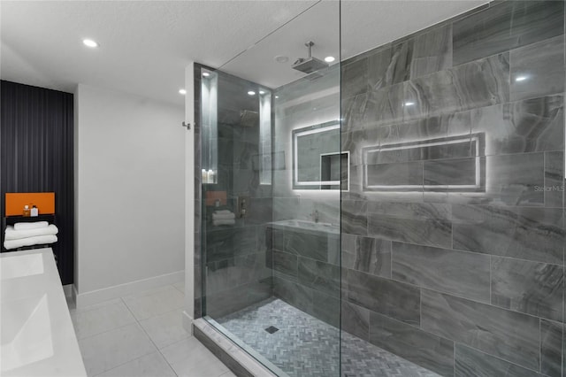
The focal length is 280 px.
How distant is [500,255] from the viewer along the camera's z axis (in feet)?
5.57

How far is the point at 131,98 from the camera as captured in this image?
3.41 meters

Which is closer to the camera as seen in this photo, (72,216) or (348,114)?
(348,114)

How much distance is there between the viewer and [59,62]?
8.34 ft

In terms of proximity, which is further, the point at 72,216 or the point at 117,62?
the point at 72,216

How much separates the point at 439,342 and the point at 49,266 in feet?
8.09

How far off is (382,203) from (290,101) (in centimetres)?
112

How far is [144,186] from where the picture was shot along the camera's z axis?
139 inches

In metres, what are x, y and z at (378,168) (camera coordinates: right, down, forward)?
(0.79, -0.16, 2.29)

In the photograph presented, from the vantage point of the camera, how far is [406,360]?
2.08m

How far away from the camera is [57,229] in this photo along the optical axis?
314 centimetres

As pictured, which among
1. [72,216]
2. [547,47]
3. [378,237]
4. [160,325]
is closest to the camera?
[547,47]

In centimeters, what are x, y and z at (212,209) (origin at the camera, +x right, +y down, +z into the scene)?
(-64, 19, 253)

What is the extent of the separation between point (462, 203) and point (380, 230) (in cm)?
62

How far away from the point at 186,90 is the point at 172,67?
251mm

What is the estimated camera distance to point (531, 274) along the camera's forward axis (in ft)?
5.24

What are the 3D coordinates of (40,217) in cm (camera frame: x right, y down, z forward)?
(-264, 31, 304)

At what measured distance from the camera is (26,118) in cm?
306

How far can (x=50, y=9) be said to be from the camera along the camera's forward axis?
1.78 metres

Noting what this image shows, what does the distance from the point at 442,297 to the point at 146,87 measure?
3474 millimetres

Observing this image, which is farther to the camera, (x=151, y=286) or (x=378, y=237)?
(x=151, y=286)

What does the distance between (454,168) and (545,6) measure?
0.98 metres

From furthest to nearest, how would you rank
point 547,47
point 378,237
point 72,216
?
point 72,216 → point 378,237 → point 547,47
